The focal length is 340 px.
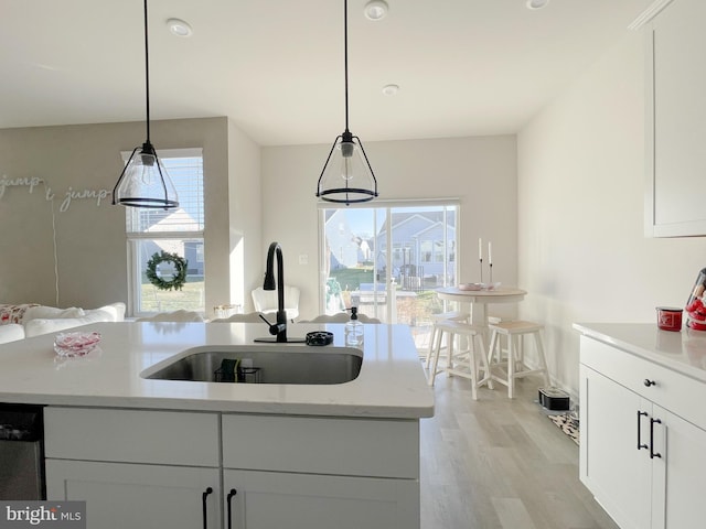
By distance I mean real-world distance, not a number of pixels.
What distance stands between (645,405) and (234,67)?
10.4 feet

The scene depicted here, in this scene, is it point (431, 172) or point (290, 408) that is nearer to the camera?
point (290, 408)

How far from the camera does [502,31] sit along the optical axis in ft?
7.22

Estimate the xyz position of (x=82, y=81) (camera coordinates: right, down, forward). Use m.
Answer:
(-2.25, -1.53, 2.83)

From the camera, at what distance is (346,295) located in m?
4.38

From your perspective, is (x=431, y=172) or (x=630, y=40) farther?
(x=431, y=172)

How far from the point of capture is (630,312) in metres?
2.20

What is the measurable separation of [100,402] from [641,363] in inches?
68.7

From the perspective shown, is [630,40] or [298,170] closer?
[630,40]

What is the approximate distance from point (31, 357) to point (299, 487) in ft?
3.68

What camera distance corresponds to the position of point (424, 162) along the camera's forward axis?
4.27 metres

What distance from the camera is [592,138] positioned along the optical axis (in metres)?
2.61

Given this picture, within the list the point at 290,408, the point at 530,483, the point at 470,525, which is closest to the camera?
the point at 290,408

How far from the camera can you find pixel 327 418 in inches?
31.8

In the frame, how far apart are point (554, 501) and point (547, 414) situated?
3.41ft

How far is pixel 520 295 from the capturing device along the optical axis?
3.01 metres

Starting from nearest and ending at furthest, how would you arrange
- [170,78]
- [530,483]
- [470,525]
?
[470,525] → [530,483] → [170,78]

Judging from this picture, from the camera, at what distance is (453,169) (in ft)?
13.8

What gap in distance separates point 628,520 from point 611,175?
208 centimetres

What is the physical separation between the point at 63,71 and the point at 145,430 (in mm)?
3208

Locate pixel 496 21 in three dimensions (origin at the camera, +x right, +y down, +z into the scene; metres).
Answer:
(0.89, -1.50, 2.10)

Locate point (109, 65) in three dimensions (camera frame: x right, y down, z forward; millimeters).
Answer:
(-1857, -1520, 2598)

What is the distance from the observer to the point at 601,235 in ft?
8.22
